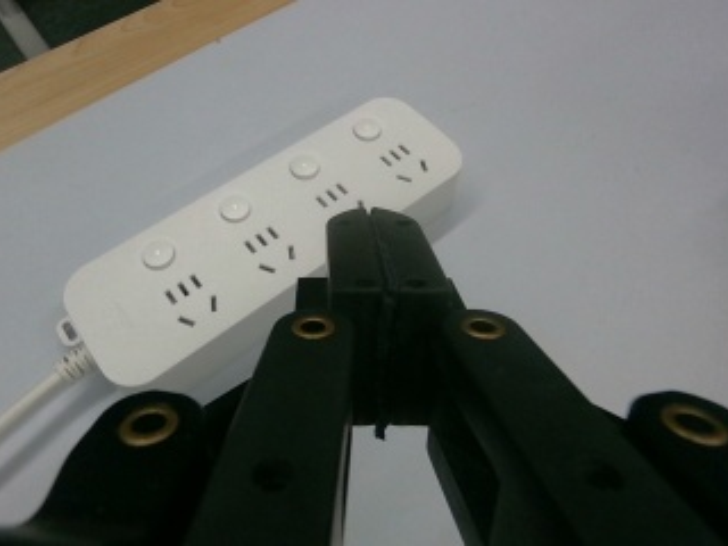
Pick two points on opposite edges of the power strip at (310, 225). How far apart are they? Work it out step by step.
Actual size ≈ 20.0 cm
Edges: (91, 354), (451, 144)
Size in pixels = √((451 − 91)² + (354 − 144)²) = 417 px
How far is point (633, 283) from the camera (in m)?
0.26
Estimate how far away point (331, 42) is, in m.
0.35
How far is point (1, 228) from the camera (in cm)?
27.3
